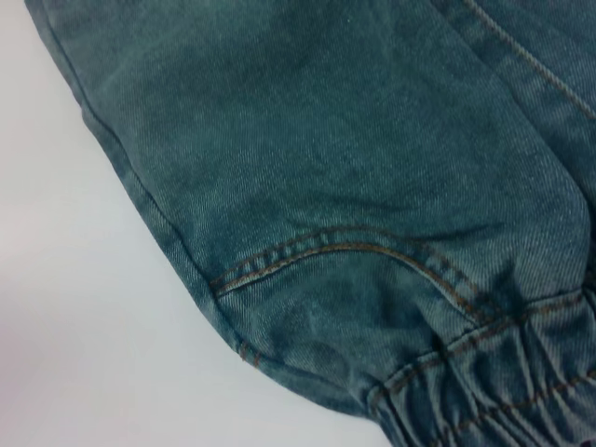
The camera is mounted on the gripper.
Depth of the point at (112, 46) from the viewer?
11.2 inches
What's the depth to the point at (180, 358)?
9.6 inches
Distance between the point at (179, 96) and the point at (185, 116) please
0.4 inches
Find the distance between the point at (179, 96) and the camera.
10.4 inches
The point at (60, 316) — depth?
10.4 inches
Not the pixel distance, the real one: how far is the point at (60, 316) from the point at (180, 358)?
2.5 inches
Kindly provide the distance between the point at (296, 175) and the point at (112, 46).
4.9 inches
